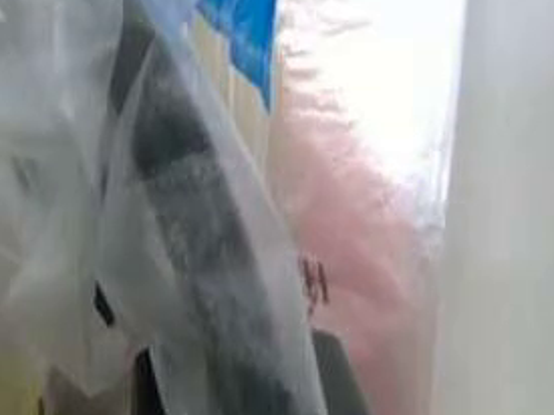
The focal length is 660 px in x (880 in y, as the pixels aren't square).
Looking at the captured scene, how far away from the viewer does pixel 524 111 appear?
1.251 feet

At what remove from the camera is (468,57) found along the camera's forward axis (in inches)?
14.87

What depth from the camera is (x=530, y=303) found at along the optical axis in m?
0.40

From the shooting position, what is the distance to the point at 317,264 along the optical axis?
31.5 centimetres

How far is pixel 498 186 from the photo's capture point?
0.39 m

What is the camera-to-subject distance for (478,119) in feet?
1.26

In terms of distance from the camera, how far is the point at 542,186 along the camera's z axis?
1.275 feet

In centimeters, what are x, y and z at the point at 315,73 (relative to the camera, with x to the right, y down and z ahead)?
(1.5, -4.3, 30.5)

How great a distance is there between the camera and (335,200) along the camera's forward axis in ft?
1.00

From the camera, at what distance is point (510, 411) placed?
1.378 ft
